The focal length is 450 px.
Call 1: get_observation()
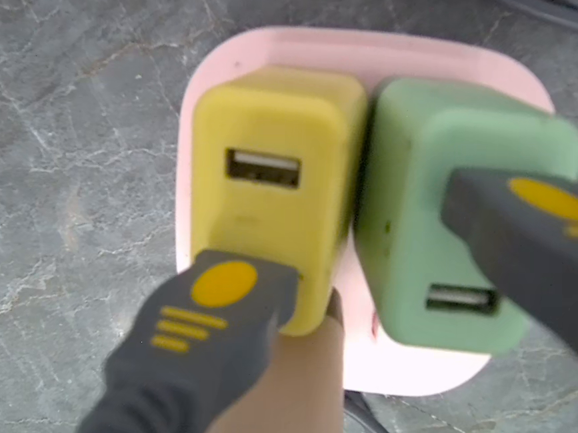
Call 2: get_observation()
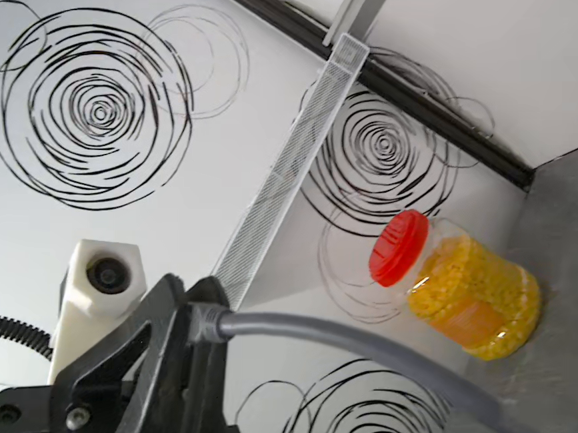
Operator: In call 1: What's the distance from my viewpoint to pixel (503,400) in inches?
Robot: 6.8 inches
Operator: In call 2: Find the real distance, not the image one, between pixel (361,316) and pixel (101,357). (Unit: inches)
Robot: 24.5 inches
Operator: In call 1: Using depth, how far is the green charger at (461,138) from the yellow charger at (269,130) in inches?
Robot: 1.2 inches
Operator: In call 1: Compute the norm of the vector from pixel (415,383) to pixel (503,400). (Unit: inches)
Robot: 2.3 inches
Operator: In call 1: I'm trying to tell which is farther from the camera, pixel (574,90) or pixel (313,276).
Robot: pixel (574,90)
